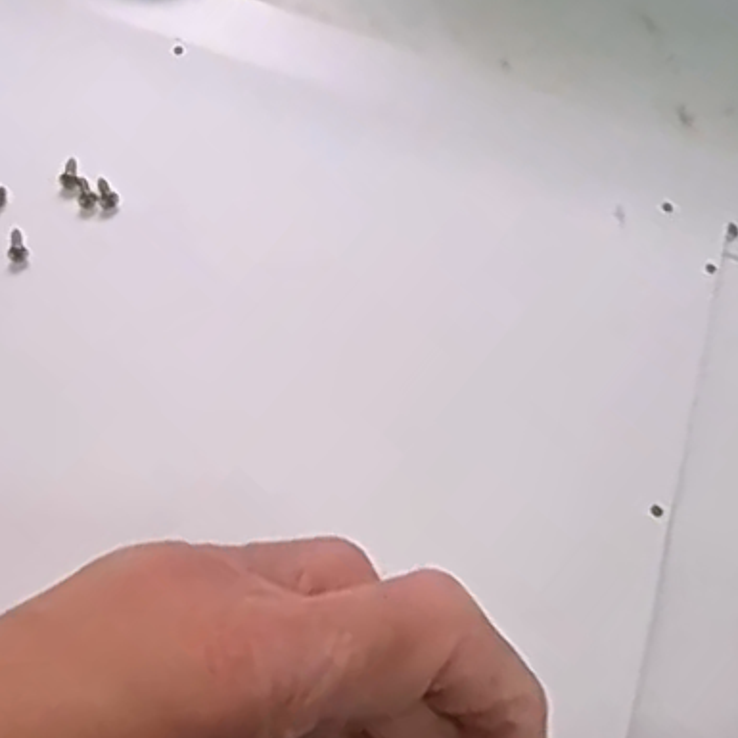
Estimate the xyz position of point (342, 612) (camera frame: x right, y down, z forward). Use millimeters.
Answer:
(-6, 46, 221)

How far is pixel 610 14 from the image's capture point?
0.409 meters

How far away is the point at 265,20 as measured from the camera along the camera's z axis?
38.3 centimetres

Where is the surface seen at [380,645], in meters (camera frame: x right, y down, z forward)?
(0.002, 0.051, 0.219)

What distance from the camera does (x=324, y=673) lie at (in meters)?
0.215

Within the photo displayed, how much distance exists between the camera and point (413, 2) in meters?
0.403

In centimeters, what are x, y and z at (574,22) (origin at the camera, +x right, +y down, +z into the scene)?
(7.5, -12.7, 40.6)

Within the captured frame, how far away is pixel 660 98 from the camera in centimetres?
39.3

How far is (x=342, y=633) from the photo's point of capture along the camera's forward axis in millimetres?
219

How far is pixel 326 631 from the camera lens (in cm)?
21.8

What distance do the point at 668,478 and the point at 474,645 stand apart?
0.114 meters

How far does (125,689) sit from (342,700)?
0.040 meters

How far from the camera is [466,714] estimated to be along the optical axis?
0.235 meters

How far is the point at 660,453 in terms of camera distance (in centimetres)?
32.3
